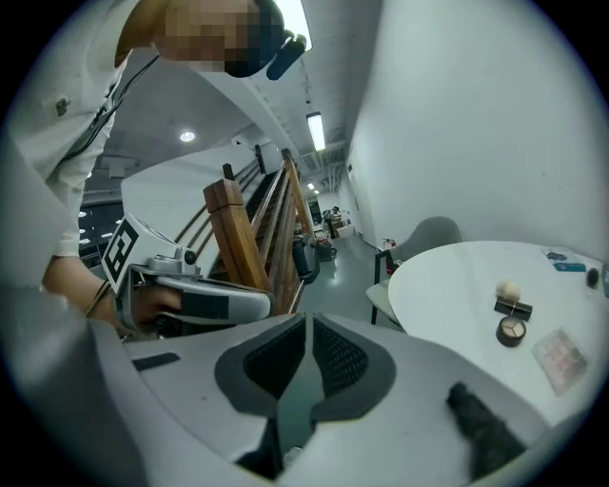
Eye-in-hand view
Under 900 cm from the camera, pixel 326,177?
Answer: Yes
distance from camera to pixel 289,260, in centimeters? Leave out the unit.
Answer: 178.4
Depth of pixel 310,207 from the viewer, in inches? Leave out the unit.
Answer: 189.2
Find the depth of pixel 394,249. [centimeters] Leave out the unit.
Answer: 88.6
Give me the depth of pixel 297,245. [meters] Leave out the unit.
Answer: 2.058
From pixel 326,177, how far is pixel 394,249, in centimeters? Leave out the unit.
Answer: 420.5
